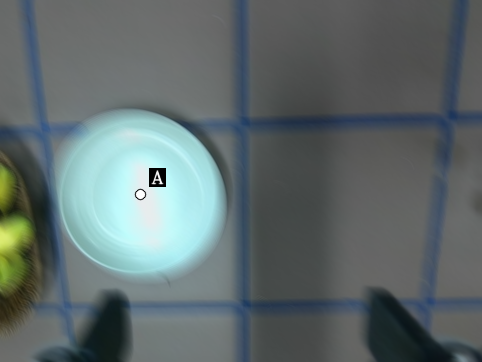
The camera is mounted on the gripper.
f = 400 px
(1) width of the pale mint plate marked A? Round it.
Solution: Approximately 20 cm
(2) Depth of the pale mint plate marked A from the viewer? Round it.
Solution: Approximately 48 cm
